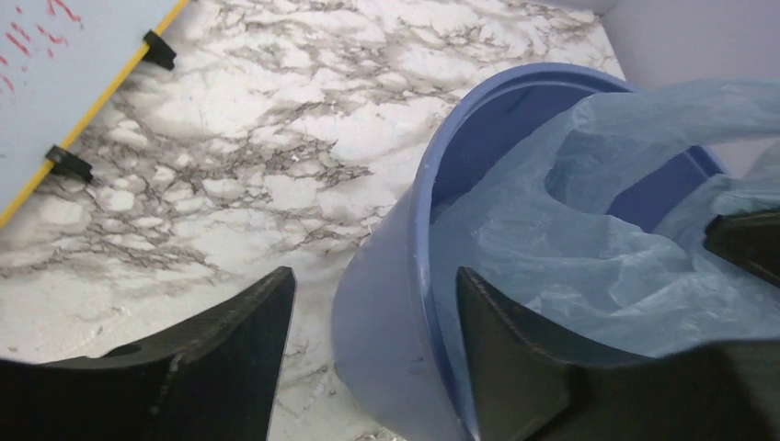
To widen the gripper's gap from the board at column 74, row 48, is a move to the left or to the right needed? Answer: Right.
Which way along the image's horizontal axis does the board at column 74, row 48 need to go to meet the plastic bag at column 615, row 280? Reply with left or right. Answer: Right.
quick depth q: does the board at column 74, row 48 need to go farther from the cam or closer to the cam to get to the plastic bag at column 615, row 280? Answer: Closer.
which way does the plastic bag at column 615, row 280 move in the image to get to the board at column 74, row 48, up or down? Answer: Up.
